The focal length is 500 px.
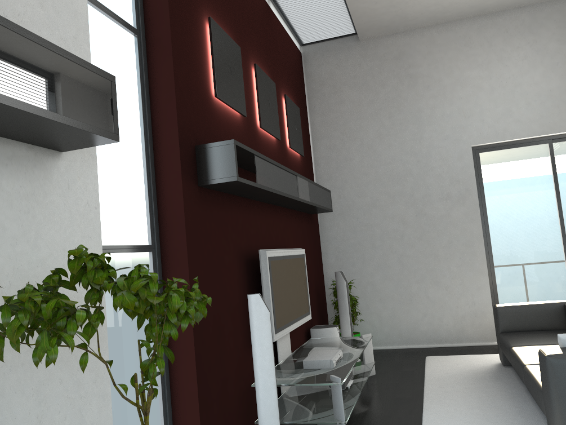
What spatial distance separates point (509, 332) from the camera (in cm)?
542

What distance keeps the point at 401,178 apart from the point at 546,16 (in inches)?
113

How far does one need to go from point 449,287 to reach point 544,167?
80.9 inches

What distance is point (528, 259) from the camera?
670cm

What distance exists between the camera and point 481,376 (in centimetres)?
515

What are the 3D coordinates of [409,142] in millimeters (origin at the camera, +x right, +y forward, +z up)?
(1810, 7136, 1001)

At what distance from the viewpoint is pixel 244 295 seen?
4242mm

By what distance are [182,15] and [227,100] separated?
79 centimetres

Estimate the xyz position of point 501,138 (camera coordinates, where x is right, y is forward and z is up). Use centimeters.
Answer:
(297, 679, 100)

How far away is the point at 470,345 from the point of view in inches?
264

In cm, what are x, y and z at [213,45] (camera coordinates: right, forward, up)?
(-57, 408, 136)

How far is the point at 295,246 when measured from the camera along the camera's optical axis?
19.8 ft

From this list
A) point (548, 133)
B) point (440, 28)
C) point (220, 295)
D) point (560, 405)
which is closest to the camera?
point (560, 405)

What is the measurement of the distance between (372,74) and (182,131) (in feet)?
15.1

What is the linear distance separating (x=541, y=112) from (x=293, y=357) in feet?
15.3

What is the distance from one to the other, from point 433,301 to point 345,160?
236 cm

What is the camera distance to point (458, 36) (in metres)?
7.03

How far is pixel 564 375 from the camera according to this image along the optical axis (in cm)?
304

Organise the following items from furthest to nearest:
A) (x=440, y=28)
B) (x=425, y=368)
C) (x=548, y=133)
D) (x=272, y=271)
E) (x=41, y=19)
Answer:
(x=440, y=28) → (x=548, y=133) → (x=425, y=368) → (x=272, y=271) → (x=41, y=19)

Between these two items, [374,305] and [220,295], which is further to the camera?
[374,305]

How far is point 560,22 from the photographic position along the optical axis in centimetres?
667

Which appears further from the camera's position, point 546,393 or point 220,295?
point 220,295

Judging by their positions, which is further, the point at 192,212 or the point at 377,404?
the point at 377,404
